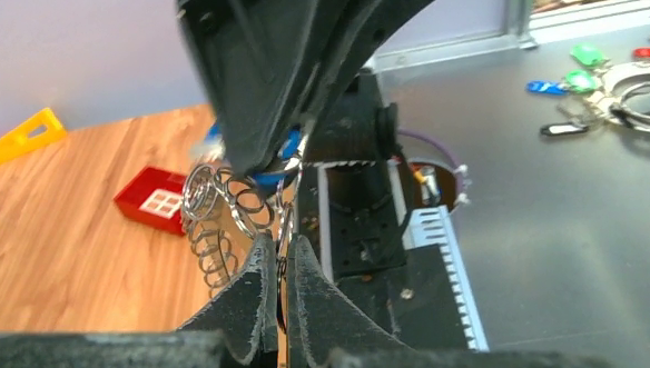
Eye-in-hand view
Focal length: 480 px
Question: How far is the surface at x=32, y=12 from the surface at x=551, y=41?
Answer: 74.4cm

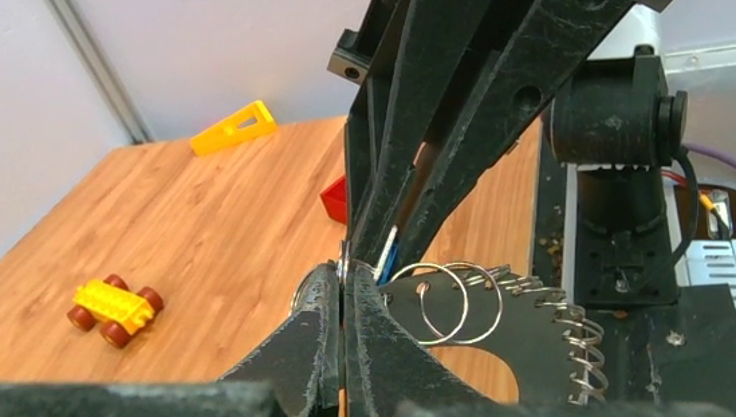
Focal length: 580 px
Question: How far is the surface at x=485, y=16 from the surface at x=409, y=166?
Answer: 4.7cm

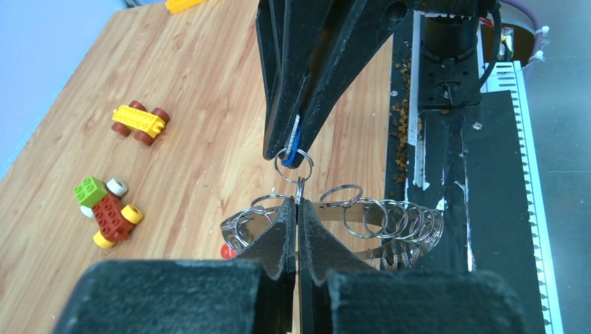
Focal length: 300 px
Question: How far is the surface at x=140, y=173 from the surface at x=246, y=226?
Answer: 37.1cm

